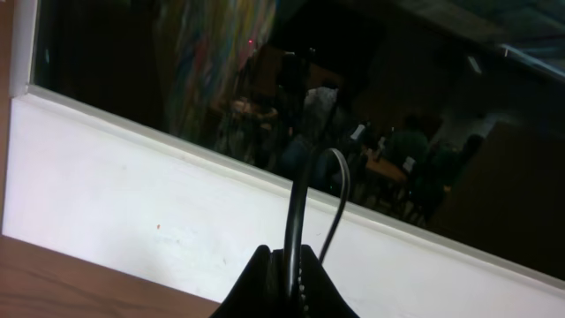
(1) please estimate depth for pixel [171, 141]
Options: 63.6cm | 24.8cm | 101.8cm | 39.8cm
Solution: 63.6cm
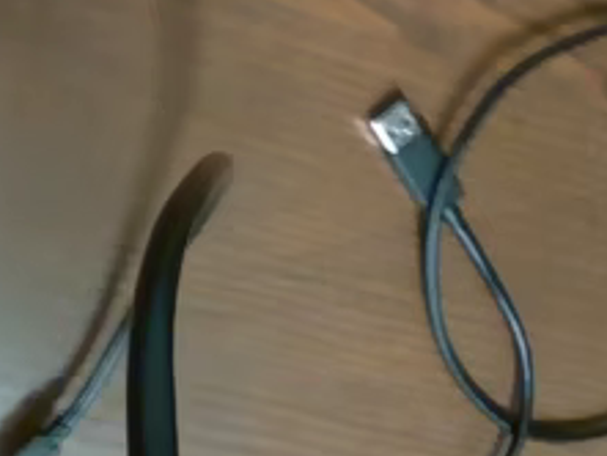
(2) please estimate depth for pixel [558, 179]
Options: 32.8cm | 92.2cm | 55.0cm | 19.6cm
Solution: 32.8cm
